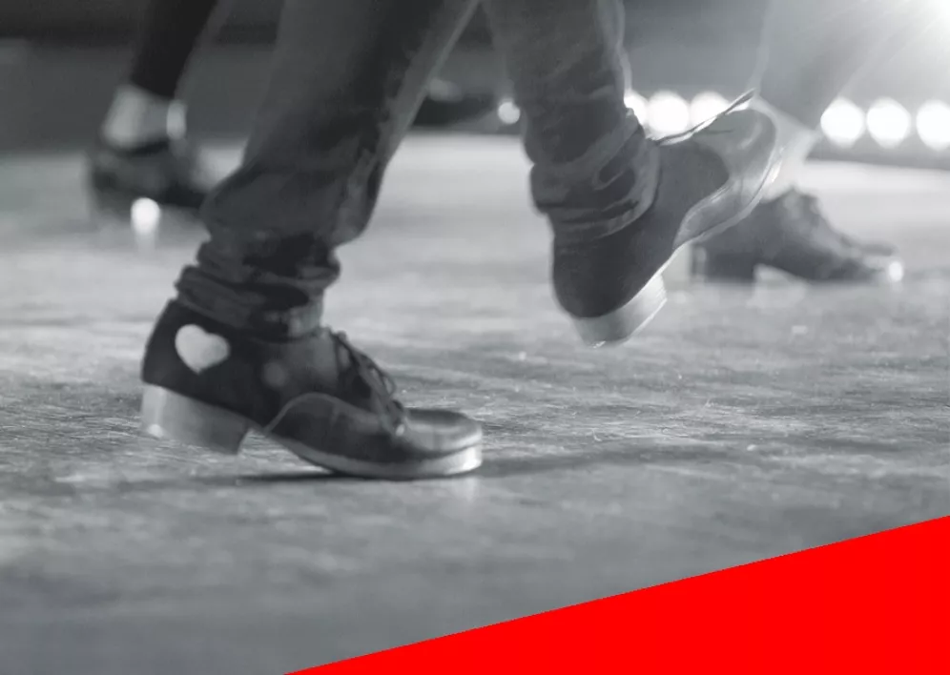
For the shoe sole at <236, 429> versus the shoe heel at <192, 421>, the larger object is the shoe sole.
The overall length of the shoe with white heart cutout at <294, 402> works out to 0.27 m.
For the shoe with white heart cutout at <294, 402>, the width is 0.09 m.
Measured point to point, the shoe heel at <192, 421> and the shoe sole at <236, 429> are 0.03 m apart.
